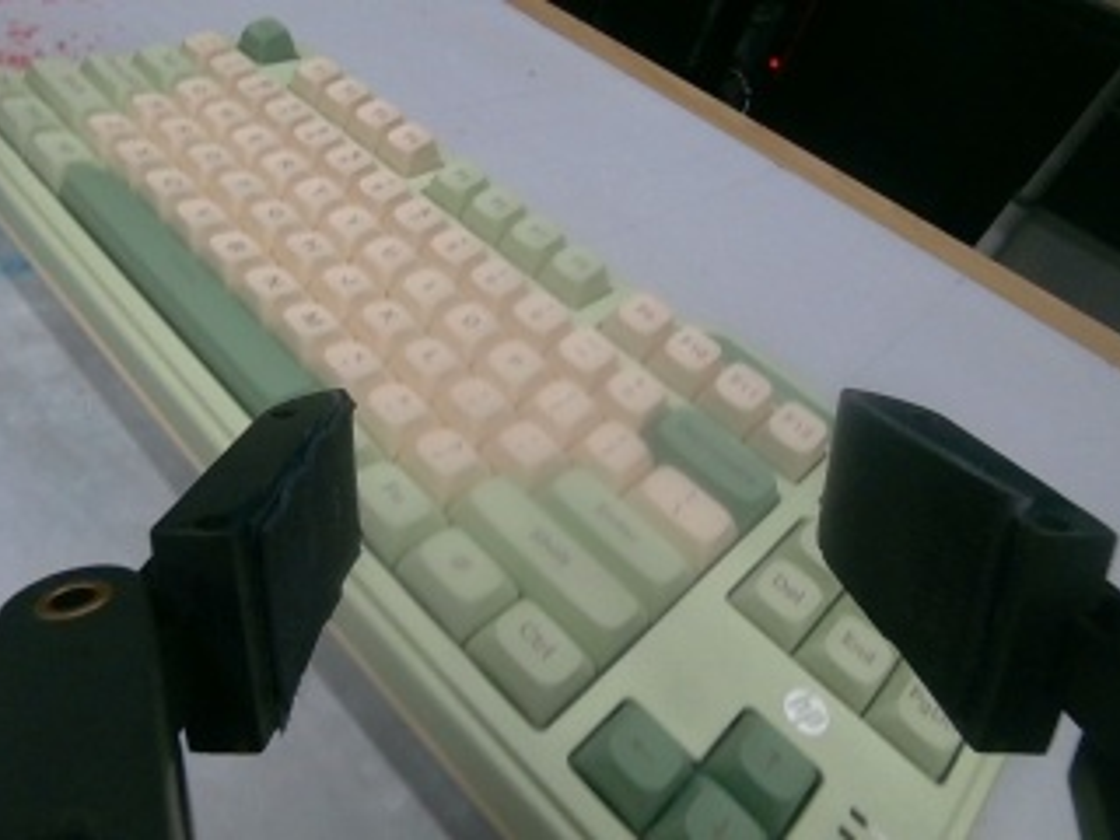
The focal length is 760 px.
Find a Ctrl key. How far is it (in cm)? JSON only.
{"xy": [540, 670], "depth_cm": 15.2}
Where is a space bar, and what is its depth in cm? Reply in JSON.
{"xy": [250, 362], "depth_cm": 19.1}
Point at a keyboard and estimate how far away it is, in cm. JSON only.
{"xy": [600, 624], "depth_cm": 16.1}
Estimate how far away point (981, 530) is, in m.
0.076
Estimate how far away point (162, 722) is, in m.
0.055
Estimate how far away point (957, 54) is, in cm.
149.0
